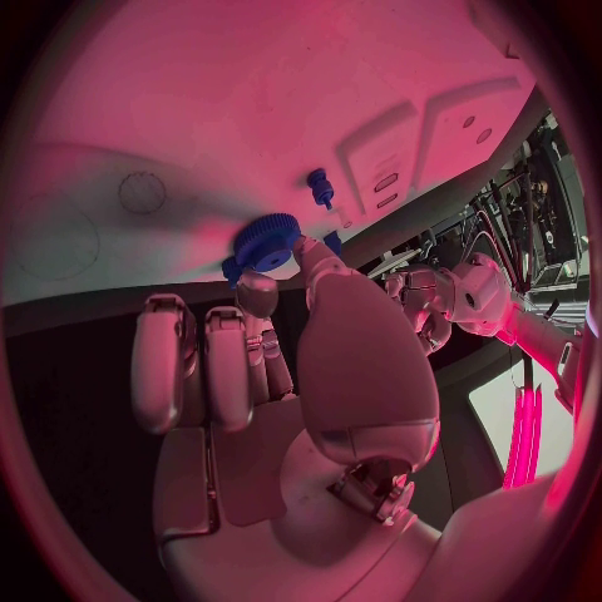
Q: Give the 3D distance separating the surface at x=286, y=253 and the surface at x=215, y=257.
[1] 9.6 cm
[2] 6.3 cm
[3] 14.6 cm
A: 2
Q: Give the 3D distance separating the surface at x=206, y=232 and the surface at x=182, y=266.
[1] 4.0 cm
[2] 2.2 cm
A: 1
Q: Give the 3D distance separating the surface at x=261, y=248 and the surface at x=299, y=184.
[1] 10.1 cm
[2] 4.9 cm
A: 2
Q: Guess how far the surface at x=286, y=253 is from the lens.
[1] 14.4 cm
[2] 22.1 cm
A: 1
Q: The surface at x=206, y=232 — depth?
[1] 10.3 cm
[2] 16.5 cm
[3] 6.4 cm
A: 1
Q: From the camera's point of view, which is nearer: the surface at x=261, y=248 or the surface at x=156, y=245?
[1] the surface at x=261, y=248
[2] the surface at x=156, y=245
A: 2
